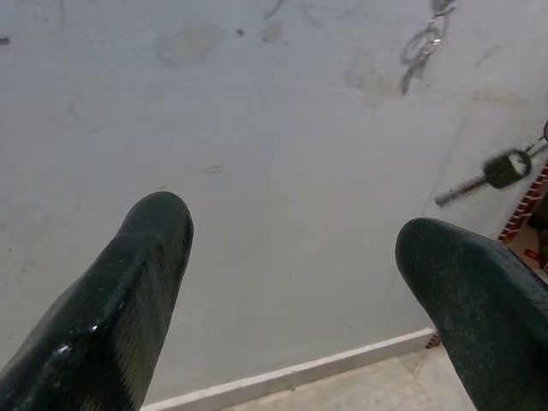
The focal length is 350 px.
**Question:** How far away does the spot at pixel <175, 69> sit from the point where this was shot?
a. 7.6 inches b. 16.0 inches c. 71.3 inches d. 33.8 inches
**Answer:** b. 16.0 inches

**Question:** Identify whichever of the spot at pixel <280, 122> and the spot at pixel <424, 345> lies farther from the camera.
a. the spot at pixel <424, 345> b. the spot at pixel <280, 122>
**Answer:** a. the spot at pixel <424, 345>

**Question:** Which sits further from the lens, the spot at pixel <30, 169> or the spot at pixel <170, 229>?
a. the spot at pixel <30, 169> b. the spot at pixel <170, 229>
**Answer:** a. the spot at pixel <30, 169>

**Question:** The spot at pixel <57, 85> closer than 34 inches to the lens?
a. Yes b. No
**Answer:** a. Yes

